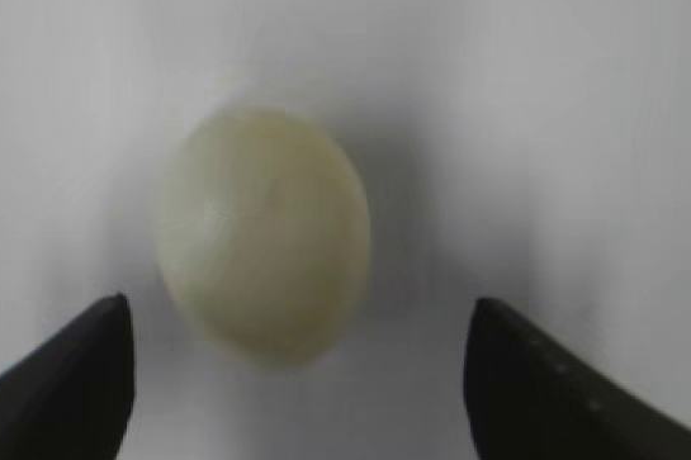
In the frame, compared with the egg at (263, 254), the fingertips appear lower.
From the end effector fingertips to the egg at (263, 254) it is 2.2 cm.
